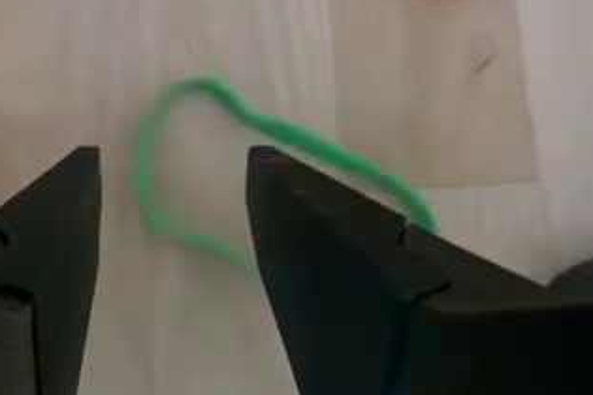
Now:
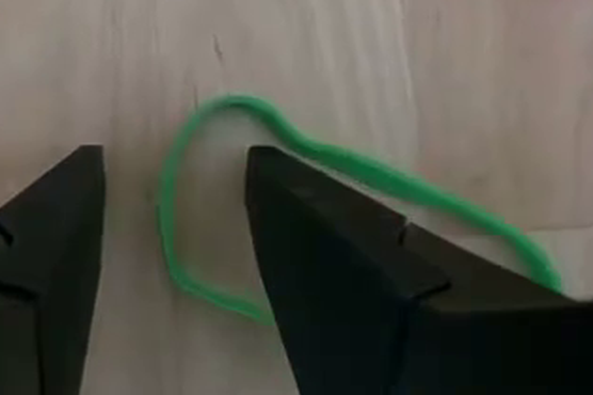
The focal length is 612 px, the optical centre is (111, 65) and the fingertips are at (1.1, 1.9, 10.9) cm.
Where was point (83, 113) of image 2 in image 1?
[79, 88]
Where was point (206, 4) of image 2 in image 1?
[178, 5]
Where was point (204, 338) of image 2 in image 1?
[175, 270]
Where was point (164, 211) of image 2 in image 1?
[142, 170]
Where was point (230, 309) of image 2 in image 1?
[200, 247]
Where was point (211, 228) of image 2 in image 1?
[181, 183]
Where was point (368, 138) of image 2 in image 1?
[300, 113]
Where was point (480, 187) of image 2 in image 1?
[383, 153]
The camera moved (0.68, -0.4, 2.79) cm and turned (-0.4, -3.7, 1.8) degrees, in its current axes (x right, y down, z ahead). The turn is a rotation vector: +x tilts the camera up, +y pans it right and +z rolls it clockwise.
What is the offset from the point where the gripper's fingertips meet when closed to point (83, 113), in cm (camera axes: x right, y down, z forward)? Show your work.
Match in image 1: (79, 88)
Lens distortion: small
With the camera's turn undone = (79, 88) rotated by (0.4, 3.7, -1.8) degrees = (119, 84)
Shift in x = 119 − 83 = 36 px
Pixels from centre = 119 − 111 = 8 px
Depth = (focal length × move right − pixels from centre × move ahead) ÷ shift = (612 × 0.68 − 8 × 2.79) ÷ 36 = (416.16 − 22.32) ÷ 36 = 393.84 ÷ 36 = 10.9 cm
Right of the camera = (x − centre x) × depth ÷ focal length = (83 − 111) × 10.9 ÷ 612 = -0.5 cm
Down from the camera = (y − centre y) × depth ÷ focal length = (113 − 65) × 10.9 ÷ 612 = 0.9 cm
From the fingertips = (right, down, depth) − fingertips = (-0.5, 0.9, 10.9) − (1.1, 1.9, 10.9) = (-1.6, -1.0, 0.0) cm
Would closing now pinch that exact spot? yes
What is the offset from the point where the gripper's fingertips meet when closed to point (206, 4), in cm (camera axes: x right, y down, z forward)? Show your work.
Match in image 1: (178, 5)
Lens distortion: small, but the shift is too small to rely on once the turn is undone
Depth ≈ 11.0 cm
Right of the camera = (x − centre x) × depth ÷ focal length = (206 − 111) × 11.0 ÷ 612 = 1.7 cm
Down from the camera = (y − centre y) × depth ÷ focal length = (4 − 65) × 11.0 ÷ 612 = -1.1 cm
From the fingertips = (right, down, depth) − fingertips = (1.7, -1.1, 11.0) − (1.1, 1.9, 10.9) = (0.6, -3.0, 0.1) cm
Would closing now pinch that exact spot? no
